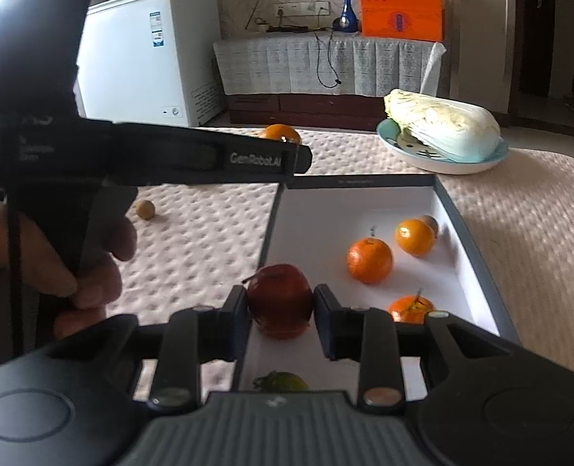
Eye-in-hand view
Input: Verify: the point at <276, 161> has smaller depth from the camera than the point at <314, 111>. Answer yes or no.
Output: Yes.
Input: Compute the depth of the point at <426, 29> in camera coordinates. Tell me briefly.
Output: Roughly 55.3 inches.
Input: How far back from the lens is the point at <3, 337>? Tell me briefly.
Output: 4.3 inches or so.
Input: Say the depth of the point at <213, 146>. Answer in a sentence.
Output: The point at <213, 146> sits about 4.8 inches away.
Input: Which object lies further away from the lens, the point at <477, 10> or the point at <424, 344>? Tell me briefly.
Output: Looks like the point at <477, 10>.
Input: Can you estimate how far the point at <424, 344> is from the point at <3, 337>? Tell me briefly.
Output: Looks like 6.1 inches.
